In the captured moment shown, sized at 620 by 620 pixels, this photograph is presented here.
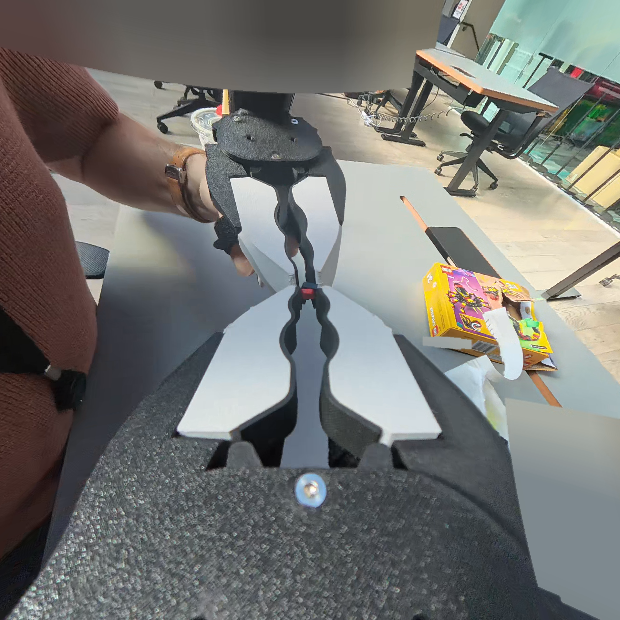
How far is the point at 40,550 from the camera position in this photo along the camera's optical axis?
26.4cm

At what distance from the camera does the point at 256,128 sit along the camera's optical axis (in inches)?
7.07

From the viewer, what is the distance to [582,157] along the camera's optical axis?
3011mm

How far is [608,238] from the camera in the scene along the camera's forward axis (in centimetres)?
260.8

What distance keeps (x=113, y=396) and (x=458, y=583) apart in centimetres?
32.0

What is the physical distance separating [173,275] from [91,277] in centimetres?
22.0

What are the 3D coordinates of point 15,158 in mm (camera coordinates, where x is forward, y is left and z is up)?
(169, 191, 99)

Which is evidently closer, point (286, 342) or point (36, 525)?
point (286, 342)

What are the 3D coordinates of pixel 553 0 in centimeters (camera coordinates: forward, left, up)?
(306.1, -286.3, 364.6)

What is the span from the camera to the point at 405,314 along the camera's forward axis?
0.42 metres

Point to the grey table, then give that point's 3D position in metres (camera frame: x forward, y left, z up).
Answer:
(376, 214), at (0.573, -0.145, 0.209)

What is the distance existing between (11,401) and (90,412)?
0.08m

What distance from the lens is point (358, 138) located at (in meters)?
2.74

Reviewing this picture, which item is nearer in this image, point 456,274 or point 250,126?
point 250,126

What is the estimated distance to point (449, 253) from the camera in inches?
21.44

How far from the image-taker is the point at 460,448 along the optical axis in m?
0.06

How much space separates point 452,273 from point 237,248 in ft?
1.25

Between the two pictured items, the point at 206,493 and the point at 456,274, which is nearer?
the point at 206,493
